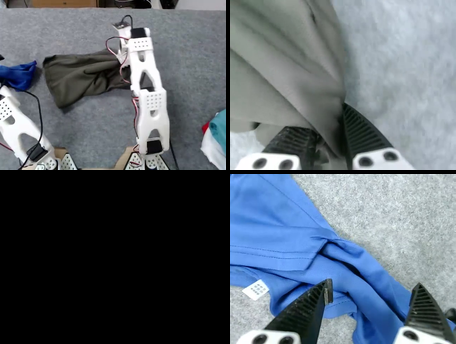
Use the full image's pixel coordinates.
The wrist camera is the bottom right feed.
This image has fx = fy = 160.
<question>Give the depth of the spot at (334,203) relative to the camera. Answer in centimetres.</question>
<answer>19.9 cm.</answer>
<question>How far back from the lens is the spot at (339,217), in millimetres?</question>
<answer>200 mm.</answer>
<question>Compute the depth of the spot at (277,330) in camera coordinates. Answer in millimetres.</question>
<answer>79 mm.</answer>
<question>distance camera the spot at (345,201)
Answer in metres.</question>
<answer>0.199 m.</answer>
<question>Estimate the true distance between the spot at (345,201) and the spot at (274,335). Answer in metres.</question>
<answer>0.168 m.</answer>
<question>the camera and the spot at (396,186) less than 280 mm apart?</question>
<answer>Yes.</answer>
